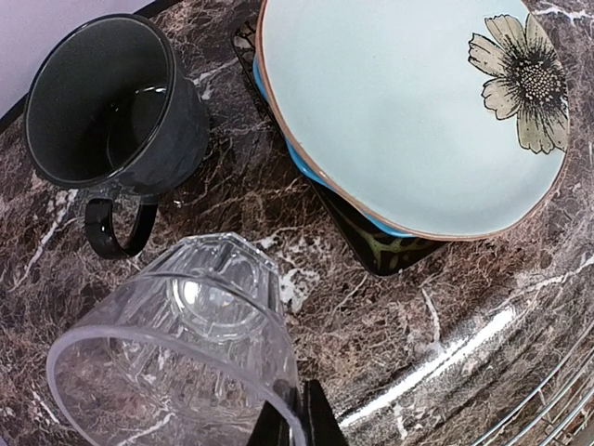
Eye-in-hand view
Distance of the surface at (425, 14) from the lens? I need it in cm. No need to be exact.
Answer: 15 centimetres
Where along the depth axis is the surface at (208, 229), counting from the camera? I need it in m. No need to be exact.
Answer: 0.21 metres
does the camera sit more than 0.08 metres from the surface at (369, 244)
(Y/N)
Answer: Y
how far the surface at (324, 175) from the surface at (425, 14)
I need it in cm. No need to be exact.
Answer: 13 centimetres
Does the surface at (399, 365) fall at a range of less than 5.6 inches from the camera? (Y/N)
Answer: N
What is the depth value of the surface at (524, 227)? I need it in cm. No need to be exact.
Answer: 21 centimetres
